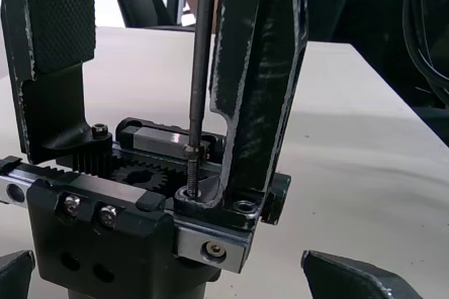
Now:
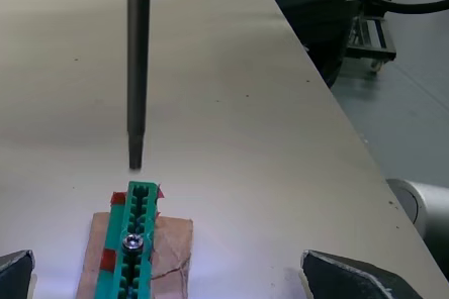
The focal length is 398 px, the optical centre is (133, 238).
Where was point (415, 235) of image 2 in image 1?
out of view
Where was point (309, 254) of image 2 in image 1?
on the gripper
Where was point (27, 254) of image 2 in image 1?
on the gripper
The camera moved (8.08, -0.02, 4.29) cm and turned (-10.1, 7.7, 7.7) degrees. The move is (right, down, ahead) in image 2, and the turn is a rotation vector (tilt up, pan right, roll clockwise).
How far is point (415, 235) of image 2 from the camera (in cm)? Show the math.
Same point in image 1: out of view, so can't triangulate
Depth by eye ≈ 11.0 cm
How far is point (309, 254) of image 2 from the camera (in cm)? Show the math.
Same point in image 1: it moves with the camera, so can't triangulate
Depth by eye ≈ 9.6 cm
